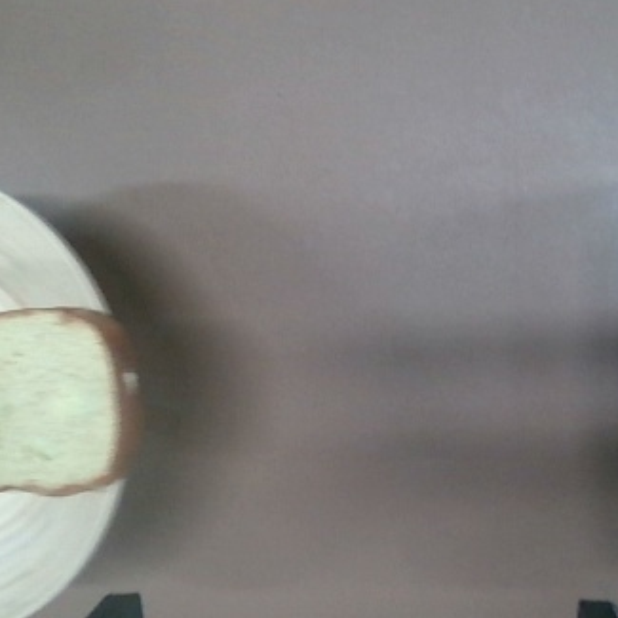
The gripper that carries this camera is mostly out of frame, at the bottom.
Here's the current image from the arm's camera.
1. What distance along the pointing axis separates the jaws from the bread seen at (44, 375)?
Roughly 28.0 centimetres.
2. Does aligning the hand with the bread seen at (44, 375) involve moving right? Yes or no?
No.
